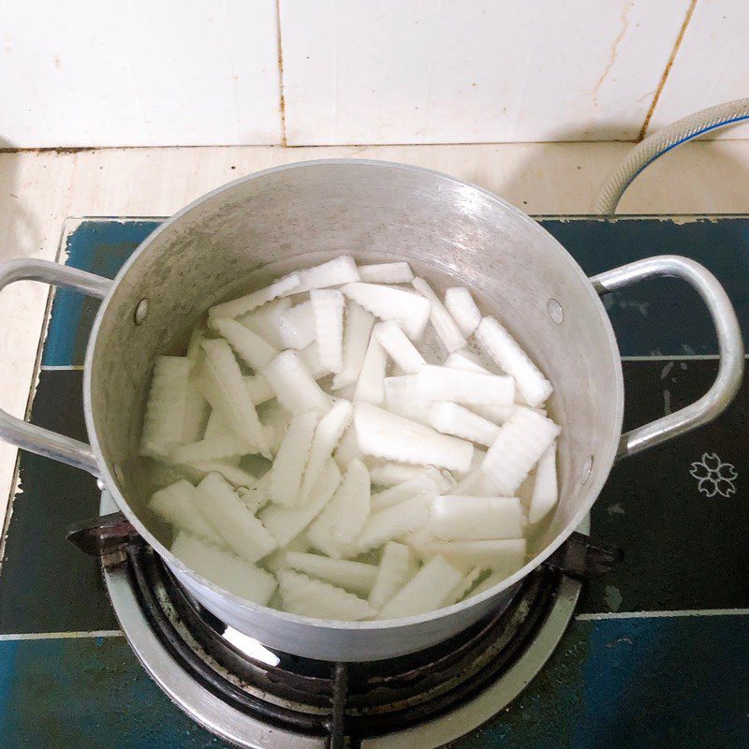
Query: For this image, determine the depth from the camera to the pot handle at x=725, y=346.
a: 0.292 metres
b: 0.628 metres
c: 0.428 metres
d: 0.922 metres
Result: c
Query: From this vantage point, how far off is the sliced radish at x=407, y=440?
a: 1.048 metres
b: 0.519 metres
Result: b
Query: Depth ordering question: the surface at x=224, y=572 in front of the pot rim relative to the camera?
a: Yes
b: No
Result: b
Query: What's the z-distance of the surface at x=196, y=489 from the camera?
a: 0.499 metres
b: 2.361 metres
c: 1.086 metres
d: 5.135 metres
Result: a
